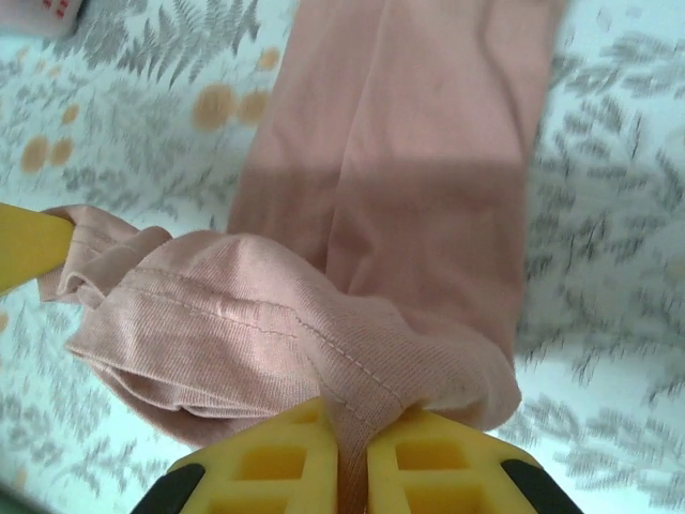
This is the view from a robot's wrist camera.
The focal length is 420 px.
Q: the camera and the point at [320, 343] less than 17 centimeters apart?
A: Yes
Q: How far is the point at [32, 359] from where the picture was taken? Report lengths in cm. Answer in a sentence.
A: Seen from the camera, the point at [32, 359] lies at a depth of 34.4 centimeters.
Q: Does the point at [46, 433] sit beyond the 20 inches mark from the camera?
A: No
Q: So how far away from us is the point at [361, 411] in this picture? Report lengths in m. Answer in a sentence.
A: The distance between the lens and the point at [361, 411] is 0.074 meters.
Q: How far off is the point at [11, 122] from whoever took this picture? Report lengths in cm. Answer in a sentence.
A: The range from the camera to the point at [11, 122] is 43.4 centimeters.
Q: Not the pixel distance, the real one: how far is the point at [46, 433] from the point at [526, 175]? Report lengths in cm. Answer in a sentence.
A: Between the point at [46, 433] and the point at [526, 175], the distance is 38.7 centimeters.
